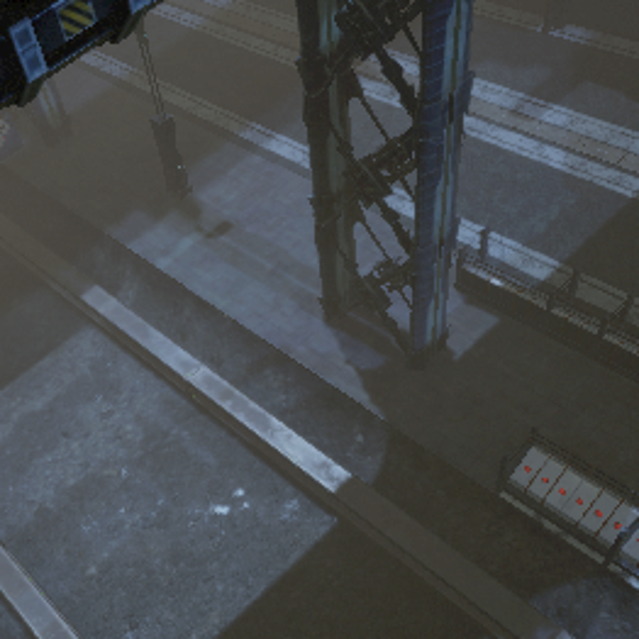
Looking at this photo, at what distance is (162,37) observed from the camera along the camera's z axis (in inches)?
1174

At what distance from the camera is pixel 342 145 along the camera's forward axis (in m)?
15.6

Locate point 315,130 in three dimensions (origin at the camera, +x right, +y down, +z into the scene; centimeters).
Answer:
(-24, -350, 1594)

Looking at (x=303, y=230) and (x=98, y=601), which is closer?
(x=98, y=601)

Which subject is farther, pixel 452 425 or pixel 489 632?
pixel 452 425

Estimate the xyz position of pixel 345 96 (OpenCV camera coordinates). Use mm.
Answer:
(300, -4134, 16138)

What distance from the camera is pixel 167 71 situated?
92.6ft

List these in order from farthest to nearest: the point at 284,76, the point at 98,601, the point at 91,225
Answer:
the point at 284,76, the point at 91,225, the point at 98,601

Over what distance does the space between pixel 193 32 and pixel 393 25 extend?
17.5 meters

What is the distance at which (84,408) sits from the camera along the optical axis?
19.8 meters

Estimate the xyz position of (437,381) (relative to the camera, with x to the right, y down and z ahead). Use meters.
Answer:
(2.48, 1.50, 18.22)

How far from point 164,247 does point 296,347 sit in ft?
18.0

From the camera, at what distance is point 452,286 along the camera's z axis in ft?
66.2

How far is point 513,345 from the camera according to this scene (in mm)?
18786

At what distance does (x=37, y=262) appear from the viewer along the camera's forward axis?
2273cm

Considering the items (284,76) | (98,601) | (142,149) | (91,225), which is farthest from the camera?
(284,76)

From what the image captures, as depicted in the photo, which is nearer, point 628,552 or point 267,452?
point 628,552

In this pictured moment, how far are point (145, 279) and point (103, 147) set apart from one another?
6.13 m

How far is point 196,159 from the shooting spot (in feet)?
81.0

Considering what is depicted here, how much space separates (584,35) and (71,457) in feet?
64.4

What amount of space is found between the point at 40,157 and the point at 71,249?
4.14 m

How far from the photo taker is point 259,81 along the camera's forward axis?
27.1 m

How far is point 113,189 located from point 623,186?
45.5 ft
